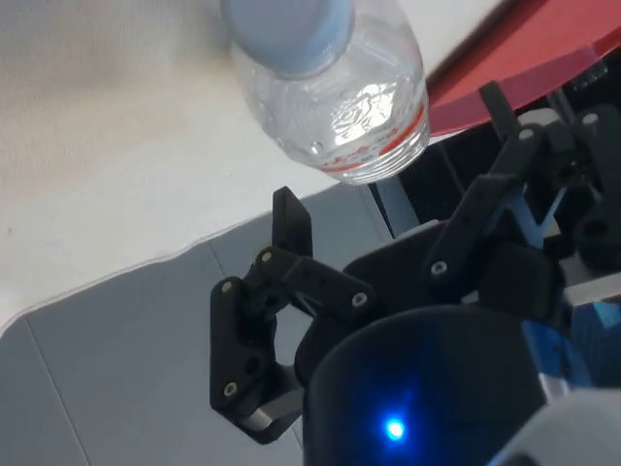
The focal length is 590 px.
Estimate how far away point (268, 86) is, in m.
0.185
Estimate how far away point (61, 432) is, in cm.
106.0
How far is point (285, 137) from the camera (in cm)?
20.1
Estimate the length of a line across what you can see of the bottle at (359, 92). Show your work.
Real span ≈ 6.6 cm
Edges: (243, 92), (425, 92)
Span in pixels = 425 - 243 = 182 px
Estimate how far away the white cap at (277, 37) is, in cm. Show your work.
Real span ≈ 3.0 cm
Edges: (233, 37), (348, 37)
Span in pixels = 348 - 233 = 115 px
Distance from the camera = focal length · real span / span in pixels = 590 · 3.0 / 115 = 15.4 cm
